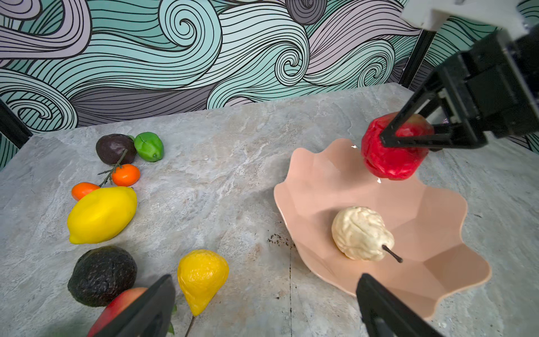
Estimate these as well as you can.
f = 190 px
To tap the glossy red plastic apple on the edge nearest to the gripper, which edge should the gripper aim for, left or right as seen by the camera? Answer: Left.
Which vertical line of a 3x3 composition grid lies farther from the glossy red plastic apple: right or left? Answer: Left.
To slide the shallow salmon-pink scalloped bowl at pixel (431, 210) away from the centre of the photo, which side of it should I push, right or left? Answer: Left.
